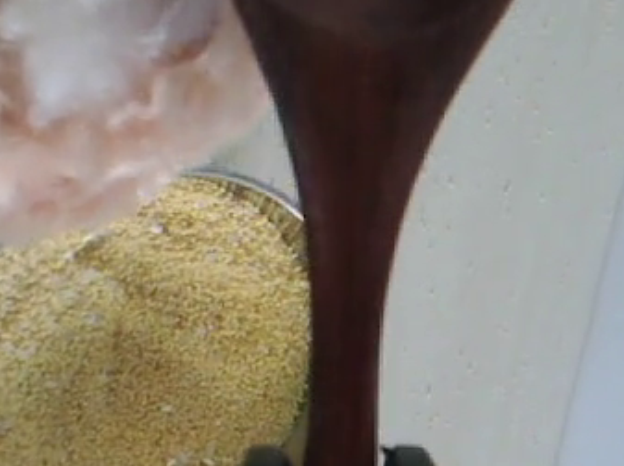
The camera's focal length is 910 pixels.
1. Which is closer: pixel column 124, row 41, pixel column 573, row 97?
pixel column 124, row 41
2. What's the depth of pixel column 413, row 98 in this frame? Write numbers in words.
ninety-five millimetres
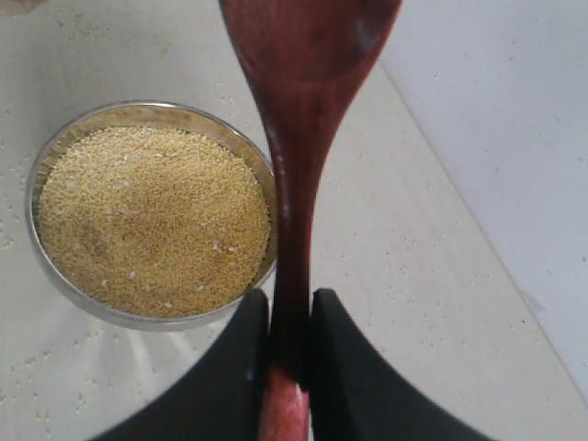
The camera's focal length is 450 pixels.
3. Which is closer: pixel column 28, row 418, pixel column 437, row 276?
pixel column 28, row 418
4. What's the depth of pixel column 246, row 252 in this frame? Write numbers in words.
two hundred seventy millimetres
